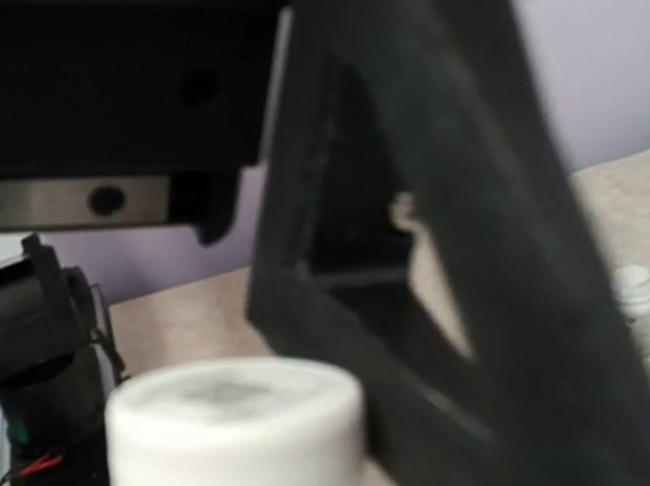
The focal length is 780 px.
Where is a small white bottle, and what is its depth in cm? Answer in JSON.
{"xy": [237, 456], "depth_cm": 6.4}
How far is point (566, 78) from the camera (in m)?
0.788
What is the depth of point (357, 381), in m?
0.084
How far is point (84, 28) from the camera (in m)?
0.095
